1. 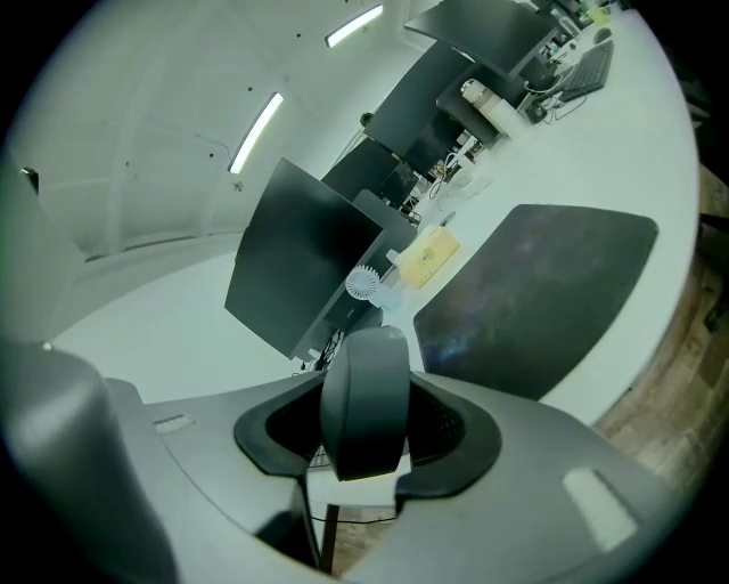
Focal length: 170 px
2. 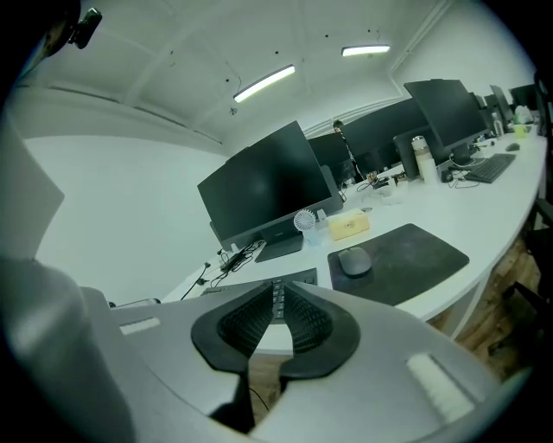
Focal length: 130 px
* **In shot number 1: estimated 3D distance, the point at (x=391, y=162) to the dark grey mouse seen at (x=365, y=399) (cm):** 97
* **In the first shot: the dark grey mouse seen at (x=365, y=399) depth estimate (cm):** 7
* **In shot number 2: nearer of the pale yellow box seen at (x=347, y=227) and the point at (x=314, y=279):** point at (x=314, y=279)
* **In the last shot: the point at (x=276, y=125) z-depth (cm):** 285
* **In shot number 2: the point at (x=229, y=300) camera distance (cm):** 7
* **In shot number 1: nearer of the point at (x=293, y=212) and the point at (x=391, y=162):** point at (x=293, y=212)
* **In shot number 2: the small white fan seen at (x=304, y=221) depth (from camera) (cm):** 42
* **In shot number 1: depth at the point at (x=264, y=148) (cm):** 220
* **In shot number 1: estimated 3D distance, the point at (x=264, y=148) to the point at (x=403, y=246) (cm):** 335
